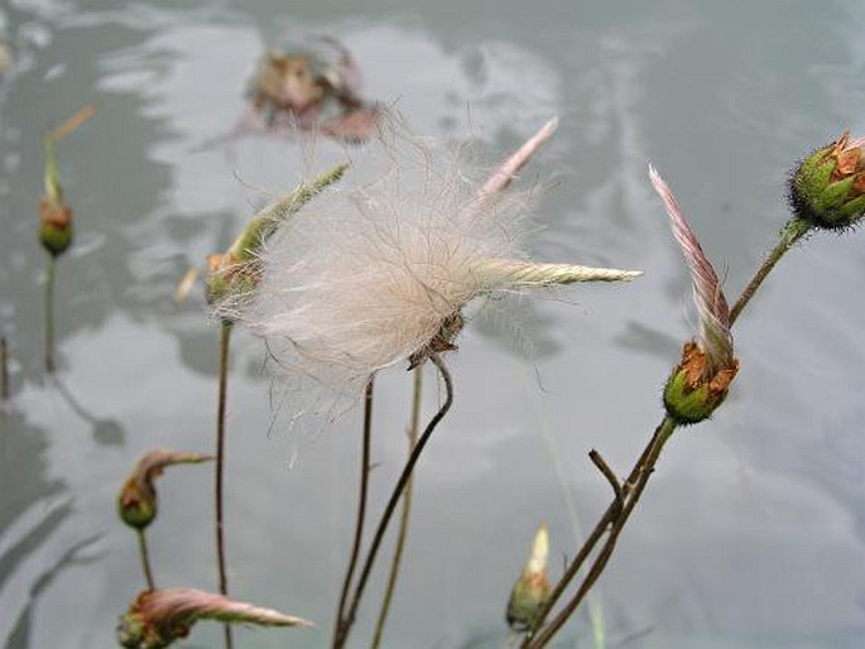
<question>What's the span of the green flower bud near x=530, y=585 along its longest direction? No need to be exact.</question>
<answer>Roughly 2 cm.</answer>
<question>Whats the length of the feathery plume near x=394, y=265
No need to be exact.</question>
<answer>Roughly 5 cm.</answer>
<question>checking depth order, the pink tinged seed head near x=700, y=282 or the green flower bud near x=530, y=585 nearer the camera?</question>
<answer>The pink tinged seed head.</answer>
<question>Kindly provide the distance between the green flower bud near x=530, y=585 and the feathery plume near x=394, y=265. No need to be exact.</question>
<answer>Roughly 8 cm.</answer>
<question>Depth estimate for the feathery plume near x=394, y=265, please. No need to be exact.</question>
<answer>Roughly 20 cm.</answer>
